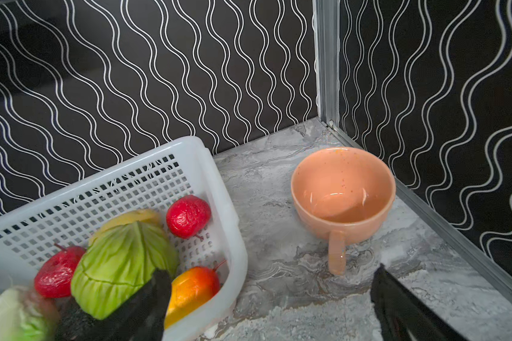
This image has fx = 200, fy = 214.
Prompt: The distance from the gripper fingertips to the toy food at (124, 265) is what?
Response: Approximately 18.6 cm.

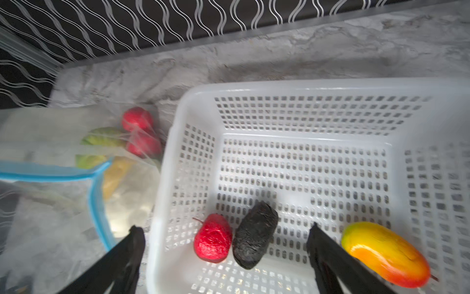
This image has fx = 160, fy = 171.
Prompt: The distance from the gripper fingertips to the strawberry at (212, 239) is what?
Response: Approximately 15.5 cm.

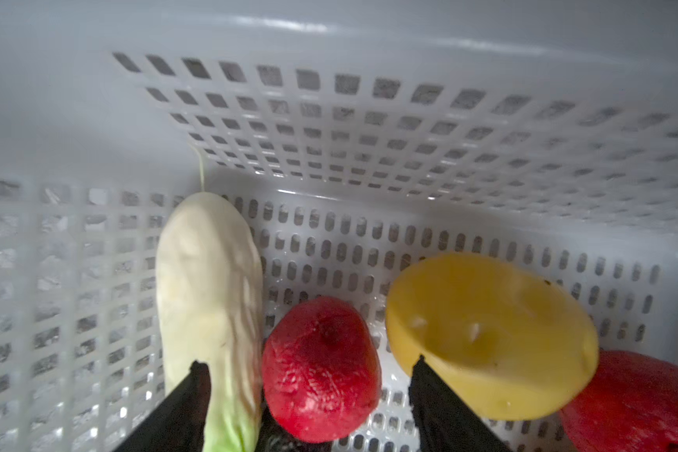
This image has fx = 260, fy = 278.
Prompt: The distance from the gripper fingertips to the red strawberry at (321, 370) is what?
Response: Approximately 1.6 cm.

